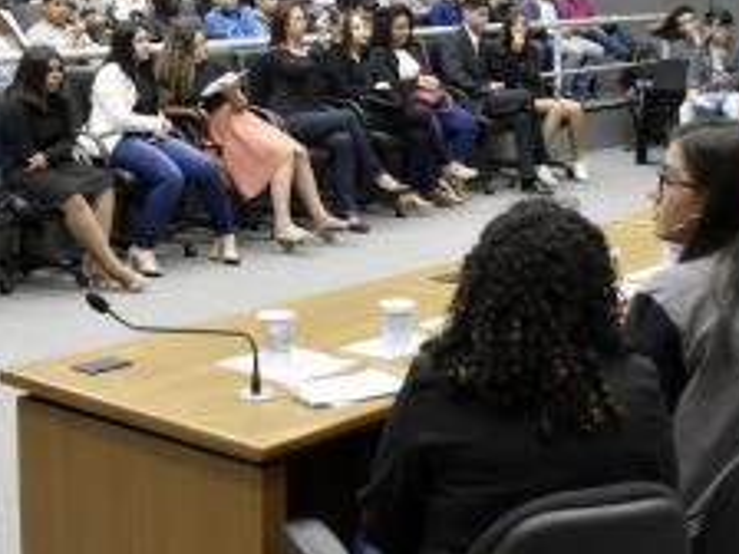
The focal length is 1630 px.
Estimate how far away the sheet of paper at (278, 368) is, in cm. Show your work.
Edge pixels: (224, 369), (352, 359)
Real size ≈ 24.8 cm
Size in the image = √((352 - 224)² + (369 - 359)²) = 128 px
Distance = focal length · real size / size in the image = 1630 · 24.8 / 128 = 315.8 cm
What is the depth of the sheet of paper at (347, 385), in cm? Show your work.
Edge pixels: (298, 400), (401, 378)
Real size ≈ 19.2 cm
Size in the image = √((401 - 298)² + (400 - 378)²) = 105 px
Distance = focal length · real size / size in the image = 1630 · 19.2 / 105 = 298.1 cm
